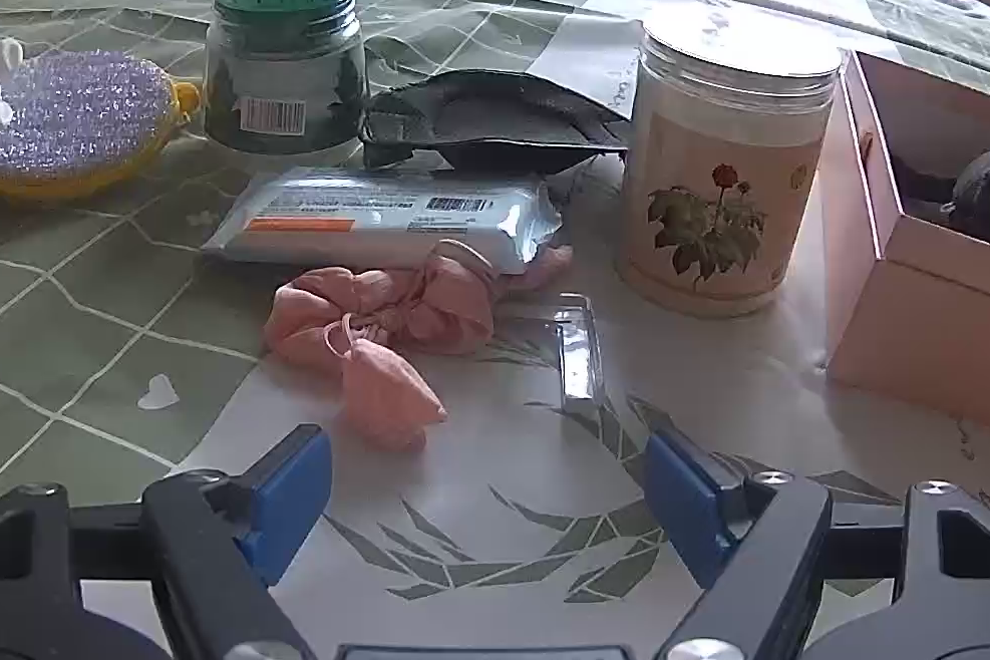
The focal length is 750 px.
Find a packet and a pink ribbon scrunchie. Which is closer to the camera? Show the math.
Packet: at (300, 217), depth ~ 25.8 cm
Pink ribbon scrunchie: at (338, 321), depth ~ 22.5 cm
Comparison: 22.5 < 25.8
Closer to the camera: pink ribbon scrunchie
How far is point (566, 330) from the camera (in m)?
0.26
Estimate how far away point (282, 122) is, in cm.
31.8
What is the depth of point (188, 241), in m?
0.28
